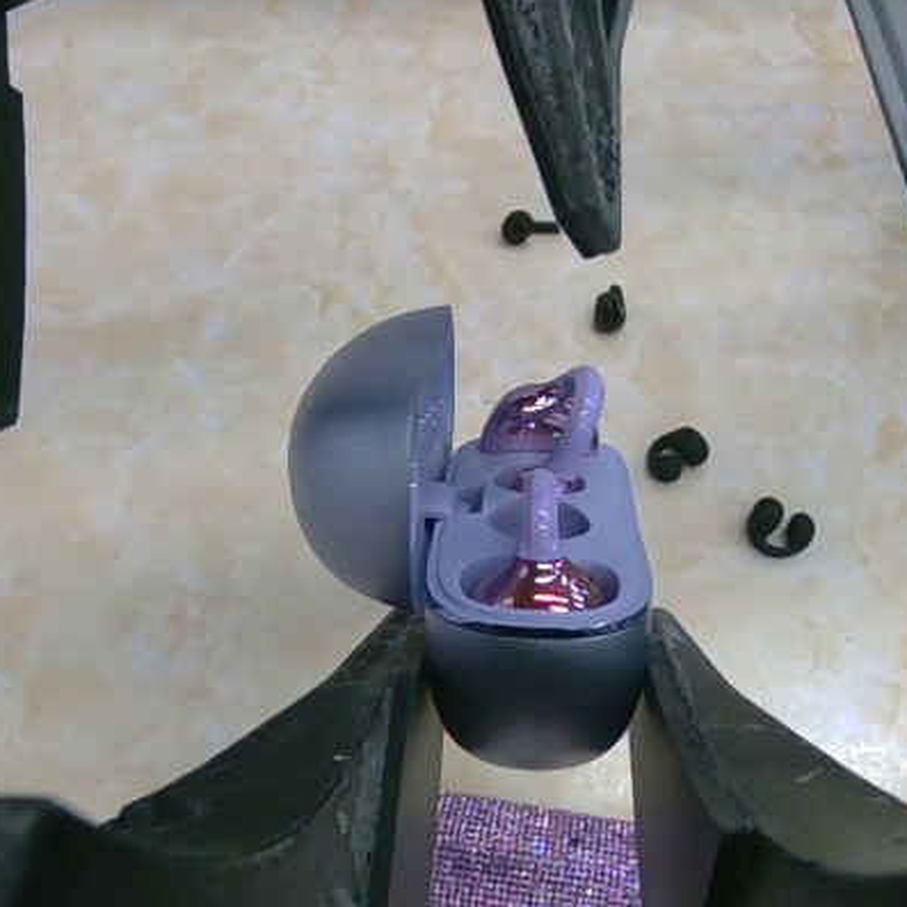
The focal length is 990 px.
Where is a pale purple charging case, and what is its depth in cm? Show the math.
Location: (405, 506)
Endpoints: (346, 343), (629, 719)
Apparent size = √((629 - 346)² + (719 - 343)²) = 471 px
Physical size ≈ 5.7 cm
Distance = focal length × physical size / apparent size = 990 × 5.7 / 471 = 12.0 cm
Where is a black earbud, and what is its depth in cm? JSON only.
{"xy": [768, 510], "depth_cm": 39.9}
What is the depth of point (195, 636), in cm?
38.5
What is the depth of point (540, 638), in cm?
10.8
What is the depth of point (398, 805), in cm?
8.7
